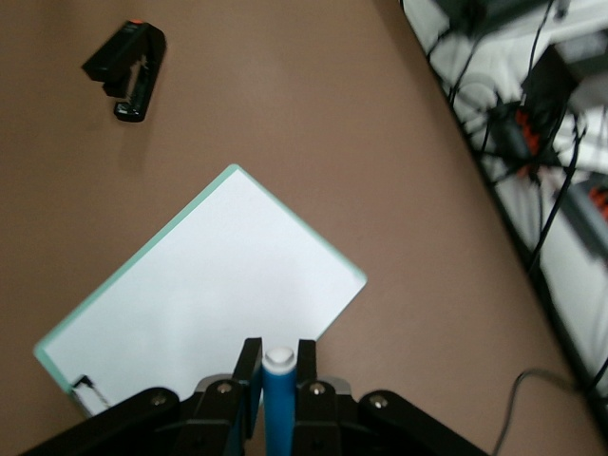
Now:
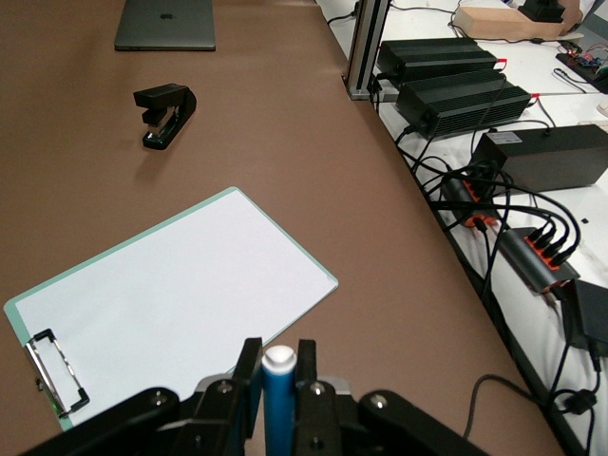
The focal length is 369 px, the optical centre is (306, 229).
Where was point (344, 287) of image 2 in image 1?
[373, 284]
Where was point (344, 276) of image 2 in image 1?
[373, 271]
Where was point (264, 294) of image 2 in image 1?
[288, 306]
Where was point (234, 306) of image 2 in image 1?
[258, 324]
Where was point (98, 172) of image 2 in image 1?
[77, 168]
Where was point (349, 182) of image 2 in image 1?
[370, 134]
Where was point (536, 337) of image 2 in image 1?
[587, 315]
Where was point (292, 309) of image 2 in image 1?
[319, 319]
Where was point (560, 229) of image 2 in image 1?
out of view
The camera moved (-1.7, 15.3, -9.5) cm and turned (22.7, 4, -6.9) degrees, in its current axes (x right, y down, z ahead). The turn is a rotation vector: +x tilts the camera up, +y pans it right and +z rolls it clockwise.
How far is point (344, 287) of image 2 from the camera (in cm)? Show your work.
Same point in image 1: (373, 284)
Lens distortion: small
With the camera's turn undone = (373, 284) rotated by (-22.7, -4, 6.9) degrees = (337, 458)
Shift in y = 458 - 287 = 171 px
Pixels from centre = 458 - 229 = 229 px
Depth = (focal length · move down - pixels from centre · move ahead) / shift = (369 · 15.3 - 229 · (-9.5)) / 171 = (5645.7 - (-2175.5)) / 171 = 7821.2 / 171 = 45.7 cm
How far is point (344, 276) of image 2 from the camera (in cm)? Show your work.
Same point in image 1: (373, 271)
Lens distortion: small
With the camera's turn undone = (373, 271) rotated by (-22.7, -4, 6.9) degrees = (338, 441)
Shift in y = 441 - 276 = 165 px
Pixels from centre = 441 - 229 = 212 px
Depth = (focal length · move down - pixels from centre · move ahead) / shift = (369 · 15.3 - 212 · (-9.5)) / 165 = (5645.7 - (-2014)) / 165 = 7659.7 / 165 = 46.4 cm
